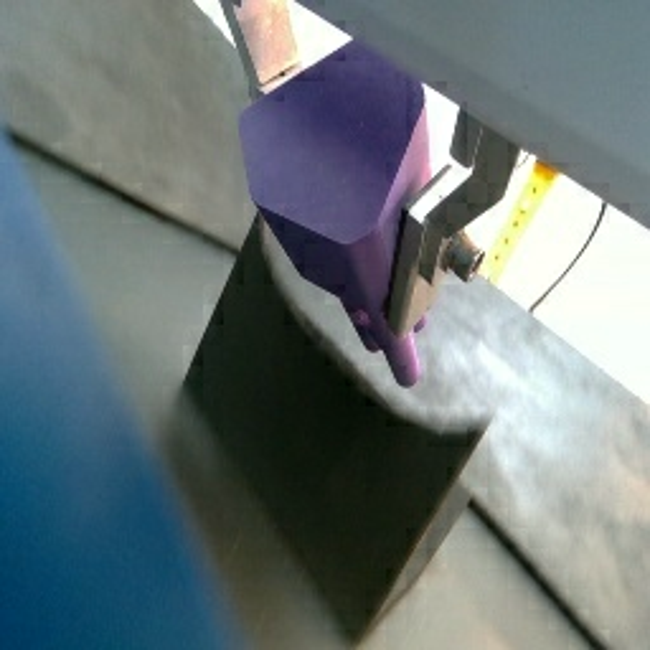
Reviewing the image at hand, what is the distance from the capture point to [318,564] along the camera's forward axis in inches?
5.87

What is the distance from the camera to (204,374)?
0.627ft

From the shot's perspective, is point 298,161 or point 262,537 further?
point 262,537

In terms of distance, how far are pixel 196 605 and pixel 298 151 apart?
0.333 feet

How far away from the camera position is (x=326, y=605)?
0.145 metres

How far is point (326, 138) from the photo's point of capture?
11.1 centimetres

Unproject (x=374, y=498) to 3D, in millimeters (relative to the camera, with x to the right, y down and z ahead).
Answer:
(20, 45, 140)

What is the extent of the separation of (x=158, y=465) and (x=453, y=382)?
31.1cm

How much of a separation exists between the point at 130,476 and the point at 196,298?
173 millimetres

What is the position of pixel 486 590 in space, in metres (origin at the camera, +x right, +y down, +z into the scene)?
(0.102, 0.119, 0.238)

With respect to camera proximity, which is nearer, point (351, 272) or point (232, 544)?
point (351, 272)

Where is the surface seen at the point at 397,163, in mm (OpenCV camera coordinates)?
(21, -32, 105)

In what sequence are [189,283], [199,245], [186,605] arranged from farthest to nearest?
[199,245], [189,283], [186,605]

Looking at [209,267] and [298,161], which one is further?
[209,267]

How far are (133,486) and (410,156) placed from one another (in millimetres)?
115

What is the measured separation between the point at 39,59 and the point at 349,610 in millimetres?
354

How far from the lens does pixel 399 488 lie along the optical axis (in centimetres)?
13.6

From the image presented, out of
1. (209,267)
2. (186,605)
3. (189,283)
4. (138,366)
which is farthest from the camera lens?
(209,267)

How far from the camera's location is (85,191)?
310 millimetres

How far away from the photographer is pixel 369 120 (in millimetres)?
109

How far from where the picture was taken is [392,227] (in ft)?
0.359

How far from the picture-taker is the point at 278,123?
117 millimetres

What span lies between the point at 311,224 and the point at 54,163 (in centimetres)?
29.3
